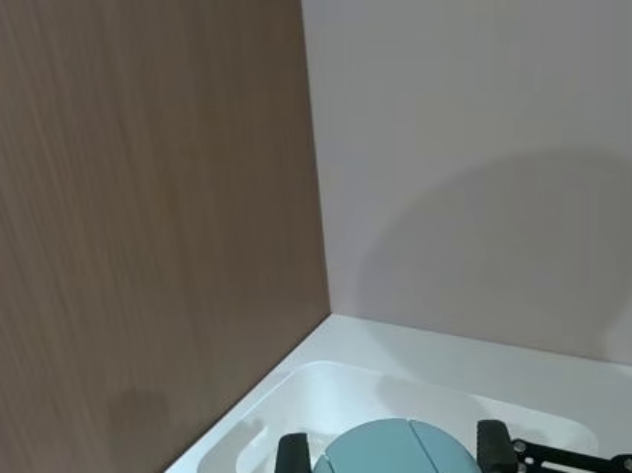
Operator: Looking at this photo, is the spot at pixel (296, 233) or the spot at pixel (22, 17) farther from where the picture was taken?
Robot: spot at pixel (296, 233)
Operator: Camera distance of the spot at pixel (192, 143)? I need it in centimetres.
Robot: 65.6
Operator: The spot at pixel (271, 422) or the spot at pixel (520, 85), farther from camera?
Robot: spot at pixel (520, 85)
